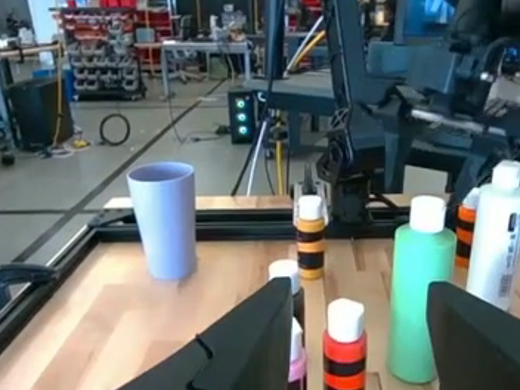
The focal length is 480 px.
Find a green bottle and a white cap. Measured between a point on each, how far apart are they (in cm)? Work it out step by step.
Green bottle: at (423, 260), depth ≈ 38.4 cm
White cap: at (344, 309), depth ≈ 35.2 cm
Difference in the image plane ≈ 7.2 cm
Depth difference = 38.4 − 35.2 = 3.2 cm
Distance = √(difference in the image plane² + depth difference²) = √(7.2² + 3.2²) = 7.9 cm
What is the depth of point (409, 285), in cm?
39.6
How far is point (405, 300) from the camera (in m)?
0.40
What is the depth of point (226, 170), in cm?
351.5
